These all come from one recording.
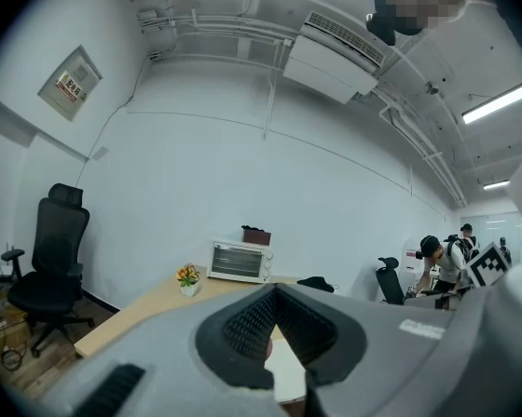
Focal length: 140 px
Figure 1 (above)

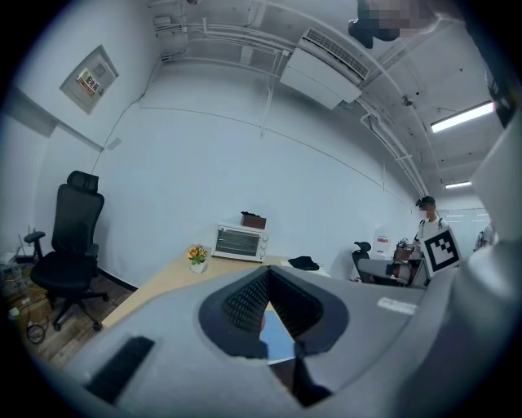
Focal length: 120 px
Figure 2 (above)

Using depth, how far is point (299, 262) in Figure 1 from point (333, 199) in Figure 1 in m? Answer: They're about 0.72 m apart.
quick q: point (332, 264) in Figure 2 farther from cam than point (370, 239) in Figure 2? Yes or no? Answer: No.
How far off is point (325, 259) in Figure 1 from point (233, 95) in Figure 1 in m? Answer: Just about 1.99 m.
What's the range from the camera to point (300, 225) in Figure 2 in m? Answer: Close to 1.33 m.
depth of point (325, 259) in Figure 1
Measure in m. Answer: Somewhere near 1.23 m.
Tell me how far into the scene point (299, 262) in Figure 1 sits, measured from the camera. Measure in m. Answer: Estimated at 1.19 m.
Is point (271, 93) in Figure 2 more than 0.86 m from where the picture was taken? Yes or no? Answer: Yes.
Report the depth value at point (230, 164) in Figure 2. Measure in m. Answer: The depth is 1.17 m.
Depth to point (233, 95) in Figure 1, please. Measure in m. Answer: It's 1.33 m away.
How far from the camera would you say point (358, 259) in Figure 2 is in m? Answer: Somewhere near 1.25 m.
